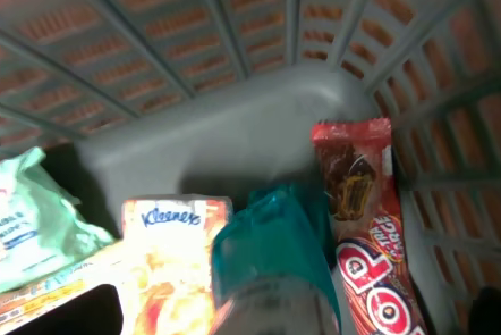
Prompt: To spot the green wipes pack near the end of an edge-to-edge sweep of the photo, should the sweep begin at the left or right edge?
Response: right

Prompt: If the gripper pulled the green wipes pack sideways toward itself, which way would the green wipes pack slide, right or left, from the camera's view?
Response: right

